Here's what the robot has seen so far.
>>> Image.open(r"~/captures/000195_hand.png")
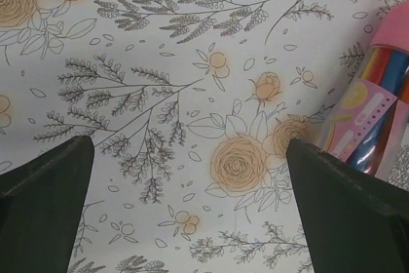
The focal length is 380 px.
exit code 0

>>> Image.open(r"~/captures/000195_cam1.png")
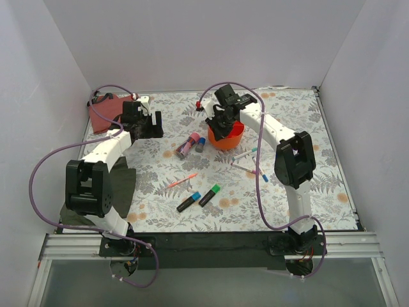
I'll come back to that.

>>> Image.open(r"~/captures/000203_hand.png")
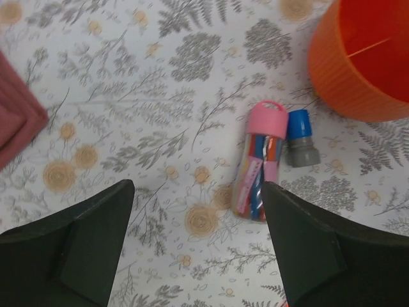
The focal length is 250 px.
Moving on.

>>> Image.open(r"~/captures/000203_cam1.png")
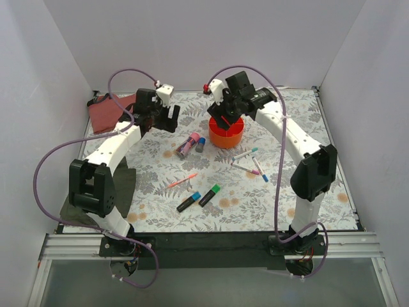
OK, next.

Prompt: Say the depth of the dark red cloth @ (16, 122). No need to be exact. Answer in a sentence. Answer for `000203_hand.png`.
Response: The dark red cloth @ (16, 122) has a depth from the camera of 282mm.

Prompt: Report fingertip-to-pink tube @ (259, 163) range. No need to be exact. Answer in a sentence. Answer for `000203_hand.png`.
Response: Distance from the claw tips to the pink tube @ (259, 163) is estimated at 132mm.

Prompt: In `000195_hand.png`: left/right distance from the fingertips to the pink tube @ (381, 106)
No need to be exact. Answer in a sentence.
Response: The TCP must translate sideways to align with the pink tube @ (381, 106), by 114mm to the right.

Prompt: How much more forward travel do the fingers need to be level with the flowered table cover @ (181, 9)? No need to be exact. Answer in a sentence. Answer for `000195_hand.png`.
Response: The flowered table cover @ (181, 9) lies ahead of the gripper tips, along the gripper axis, by 119mm.

